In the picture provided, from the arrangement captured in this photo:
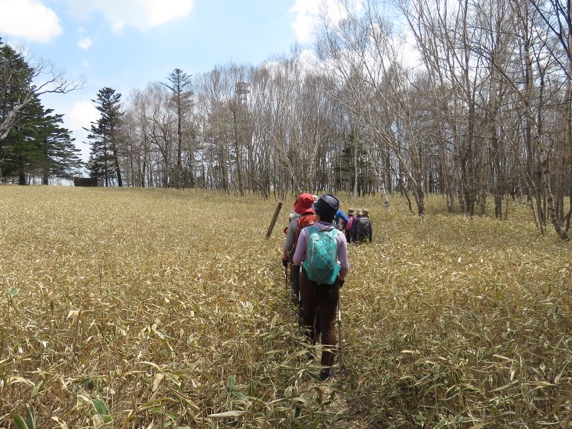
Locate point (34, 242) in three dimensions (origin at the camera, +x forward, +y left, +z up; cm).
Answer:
(932, 589, -68)

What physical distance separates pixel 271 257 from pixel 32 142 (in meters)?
52.0

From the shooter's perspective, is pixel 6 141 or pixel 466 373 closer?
pixel 466 373

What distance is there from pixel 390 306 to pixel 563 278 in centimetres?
275

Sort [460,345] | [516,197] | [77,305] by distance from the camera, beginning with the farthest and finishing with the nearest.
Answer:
[516,197], [77,305], [460,345]

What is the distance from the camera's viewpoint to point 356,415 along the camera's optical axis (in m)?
3.38

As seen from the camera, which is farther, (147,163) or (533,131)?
(147,163)

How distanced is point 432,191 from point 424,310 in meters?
52.4

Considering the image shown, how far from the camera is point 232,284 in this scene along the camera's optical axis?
555 cm

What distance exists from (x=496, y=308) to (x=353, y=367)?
1906 millimetres

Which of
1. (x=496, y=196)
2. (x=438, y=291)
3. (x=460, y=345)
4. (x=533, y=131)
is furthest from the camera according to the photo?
(x=496, y=196)

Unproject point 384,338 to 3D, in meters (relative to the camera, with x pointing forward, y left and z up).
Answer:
(4.13, -1.06, -1.34)

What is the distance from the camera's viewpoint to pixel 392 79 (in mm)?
19098

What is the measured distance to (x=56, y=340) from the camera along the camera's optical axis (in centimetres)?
342

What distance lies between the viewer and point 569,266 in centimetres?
637

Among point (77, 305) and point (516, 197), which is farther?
point (516, 197)

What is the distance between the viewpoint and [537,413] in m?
2.54

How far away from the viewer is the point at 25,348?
3.32m

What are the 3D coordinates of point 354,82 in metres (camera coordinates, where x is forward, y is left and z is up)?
(20.41, -3.49, 6.63)

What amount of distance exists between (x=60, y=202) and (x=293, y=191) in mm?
20037

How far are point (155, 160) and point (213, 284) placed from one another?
6242 centimetres

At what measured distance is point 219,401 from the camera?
276 centimetres

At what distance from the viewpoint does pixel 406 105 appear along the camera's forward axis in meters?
18.8
